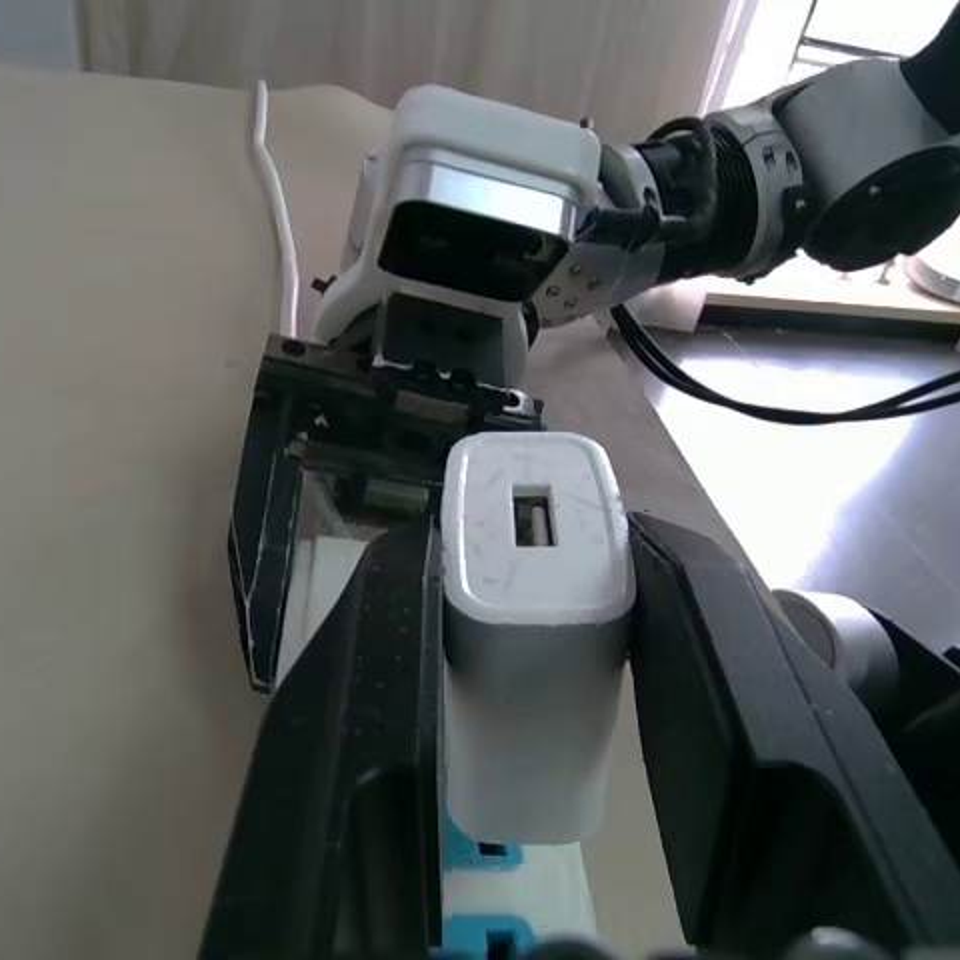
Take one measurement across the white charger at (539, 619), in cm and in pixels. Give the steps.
True span ≈ 5.7 cm
Edges: (539, 433), (539, 843)
Apparent span = 843 - 433 = 410 px
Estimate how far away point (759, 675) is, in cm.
6.7
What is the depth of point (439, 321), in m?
0.21
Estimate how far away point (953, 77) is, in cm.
27.8
